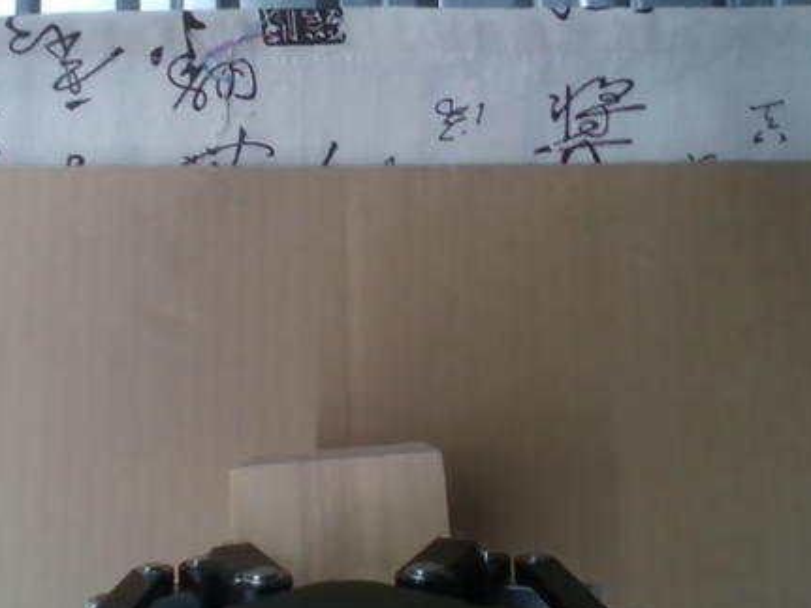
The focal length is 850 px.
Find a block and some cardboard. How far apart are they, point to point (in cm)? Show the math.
Block: pixel (339, 509), depth ≈ 19.0 cm
Cardboard: pixel (651, 334), depth ≈ 31.7 cm
Gap across the image ≈ 11.9 cm
Depth gap = 31.7 - 19.0 = 12.7 cm
Total distance = sqrt(gap across the image^2 + depth gap^2) = sqrt(11.9^2 + 12.7^2) = 17.4 cm
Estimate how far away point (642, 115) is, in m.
0.334
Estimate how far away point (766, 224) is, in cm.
32.4
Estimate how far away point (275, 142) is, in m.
0.332
